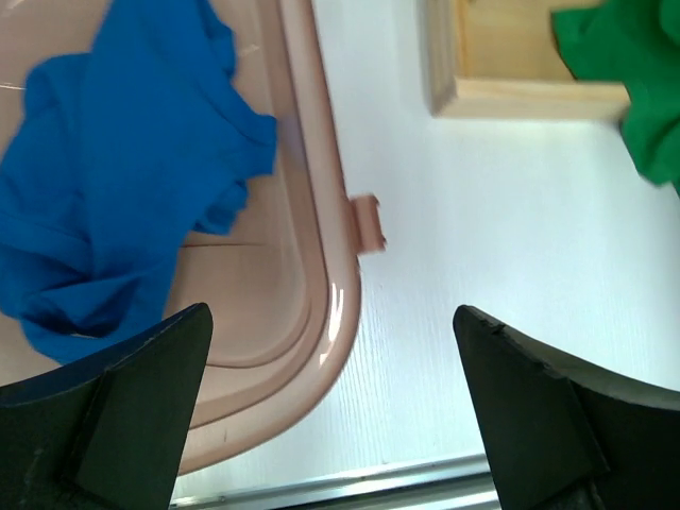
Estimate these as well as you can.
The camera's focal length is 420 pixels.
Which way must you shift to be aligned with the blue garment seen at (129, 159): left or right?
Left.
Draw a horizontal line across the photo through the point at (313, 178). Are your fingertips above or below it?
Below.
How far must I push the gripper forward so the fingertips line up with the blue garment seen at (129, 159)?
153 millimetres.
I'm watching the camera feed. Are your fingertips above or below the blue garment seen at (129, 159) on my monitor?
Below.
